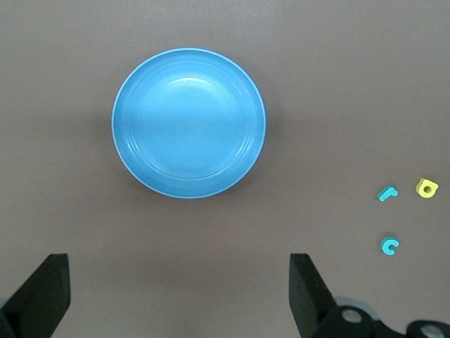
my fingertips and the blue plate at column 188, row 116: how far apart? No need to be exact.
0.34 metres
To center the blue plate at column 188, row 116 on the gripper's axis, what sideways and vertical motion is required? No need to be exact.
0.01 metres left, 0.04 metres up
